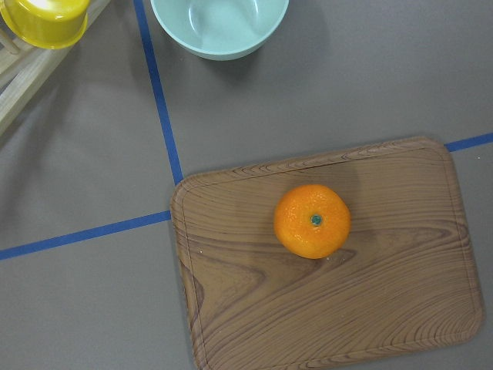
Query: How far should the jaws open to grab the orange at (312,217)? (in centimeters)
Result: Approx. 6.8 cm
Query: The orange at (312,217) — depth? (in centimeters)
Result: Approx. 32.0 cm
